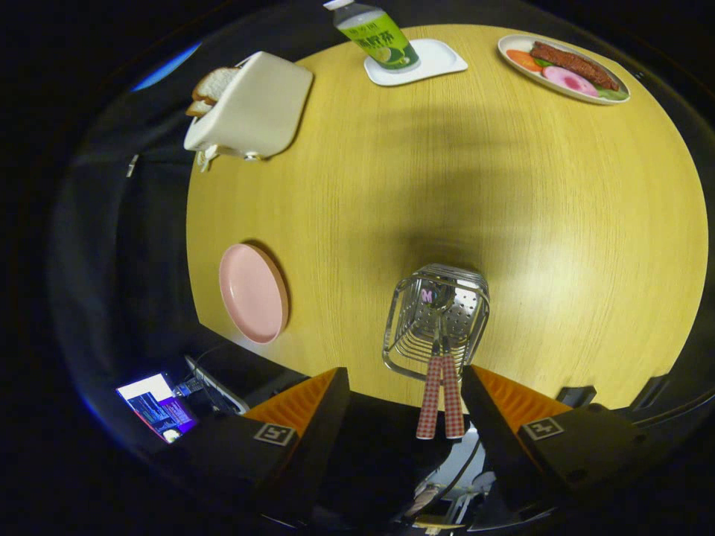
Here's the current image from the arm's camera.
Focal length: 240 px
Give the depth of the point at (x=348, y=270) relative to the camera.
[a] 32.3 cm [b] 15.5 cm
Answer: a
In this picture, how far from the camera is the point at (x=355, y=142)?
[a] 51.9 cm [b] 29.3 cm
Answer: b
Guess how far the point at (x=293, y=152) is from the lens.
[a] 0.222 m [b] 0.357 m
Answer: b
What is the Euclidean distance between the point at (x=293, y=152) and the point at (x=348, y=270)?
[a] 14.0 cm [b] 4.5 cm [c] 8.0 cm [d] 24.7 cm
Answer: d
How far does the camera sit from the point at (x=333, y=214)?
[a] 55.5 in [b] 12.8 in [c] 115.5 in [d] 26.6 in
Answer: b
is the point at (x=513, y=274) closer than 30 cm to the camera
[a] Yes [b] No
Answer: a
